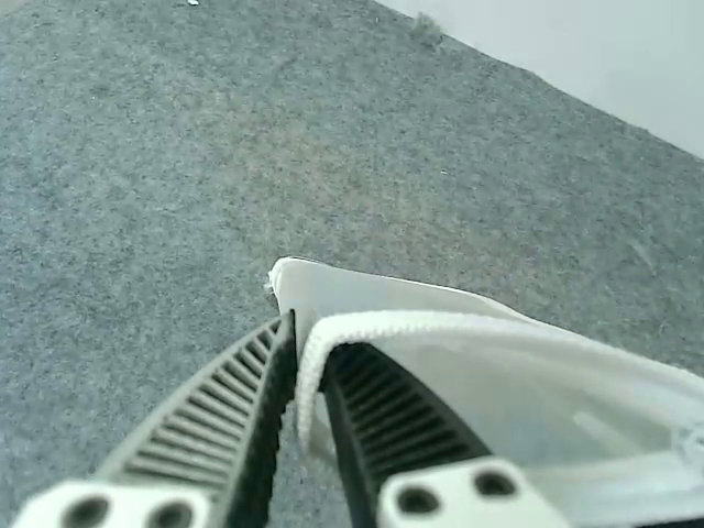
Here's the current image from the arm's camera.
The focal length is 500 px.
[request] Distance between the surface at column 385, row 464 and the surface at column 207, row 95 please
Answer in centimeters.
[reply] 33.7 cm
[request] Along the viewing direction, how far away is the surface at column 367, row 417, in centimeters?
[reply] 10.0 cm
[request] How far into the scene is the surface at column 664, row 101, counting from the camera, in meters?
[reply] 0.380 m
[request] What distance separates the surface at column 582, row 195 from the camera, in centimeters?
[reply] 34.8 cm
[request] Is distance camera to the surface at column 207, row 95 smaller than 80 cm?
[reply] yes
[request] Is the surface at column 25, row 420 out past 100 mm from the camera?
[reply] yes
